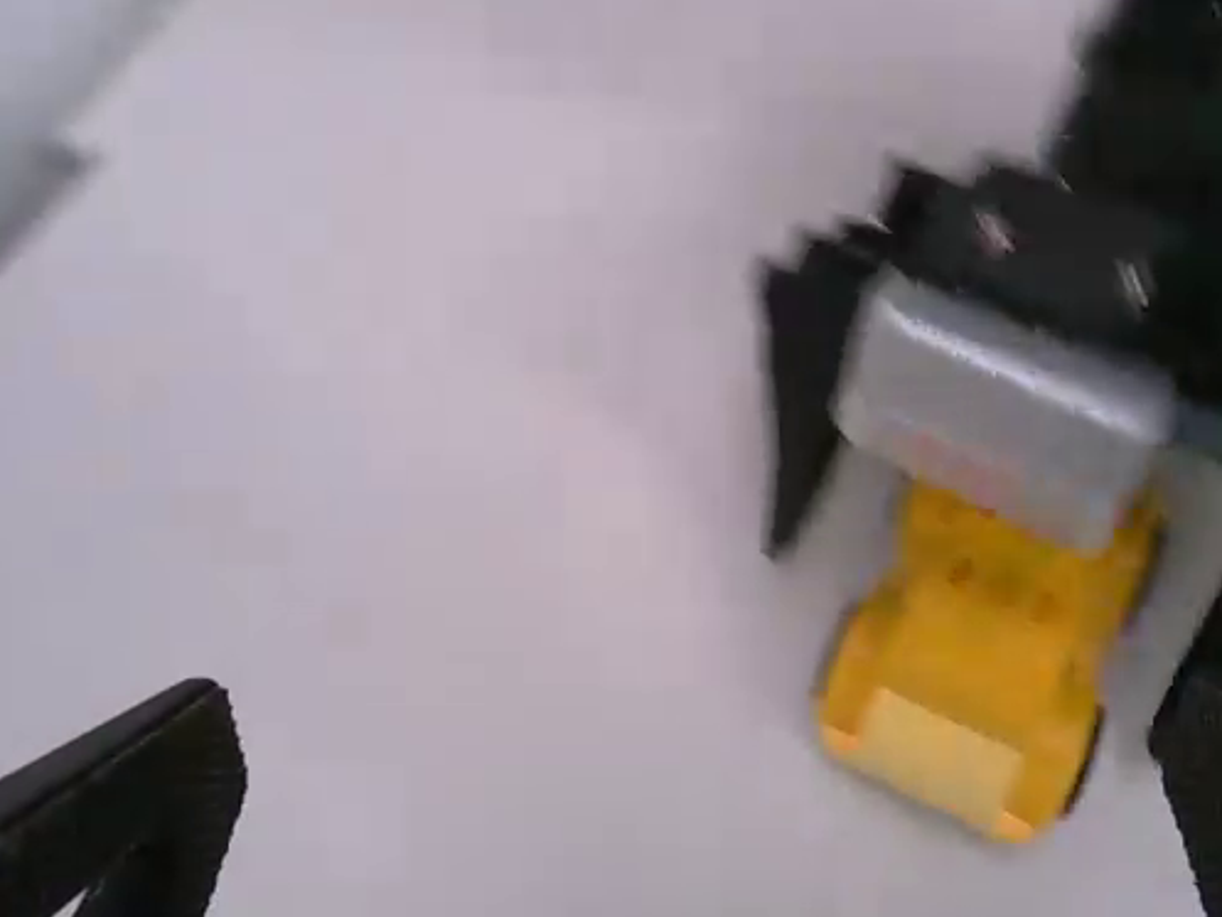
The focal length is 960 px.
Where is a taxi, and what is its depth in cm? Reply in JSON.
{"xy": [979, 652], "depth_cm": 21.3}
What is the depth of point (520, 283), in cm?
32.4
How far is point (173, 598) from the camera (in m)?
0.291
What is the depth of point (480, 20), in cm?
38.8
